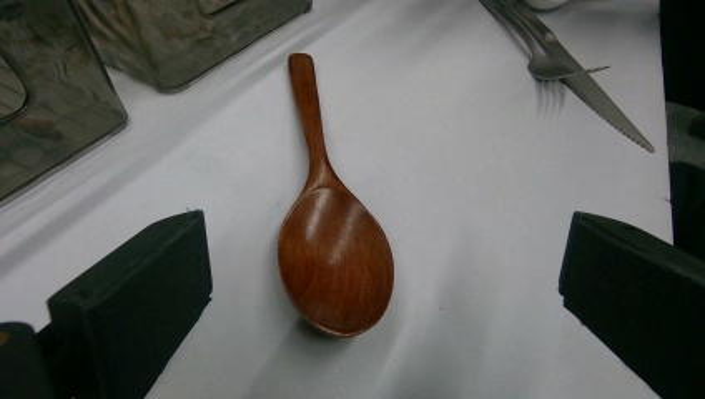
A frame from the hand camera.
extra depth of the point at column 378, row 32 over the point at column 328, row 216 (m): 0.129
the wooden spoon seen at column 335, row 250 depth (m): 0.132
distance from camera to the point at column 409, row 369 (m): 0.122
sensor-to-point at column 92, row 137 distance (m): 0.172
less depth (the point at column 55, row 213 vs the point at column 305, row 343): point at column 305, row 343
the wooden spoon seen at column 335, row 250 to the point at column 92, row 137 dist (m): 0.135
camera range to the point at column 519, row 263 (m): 0.152
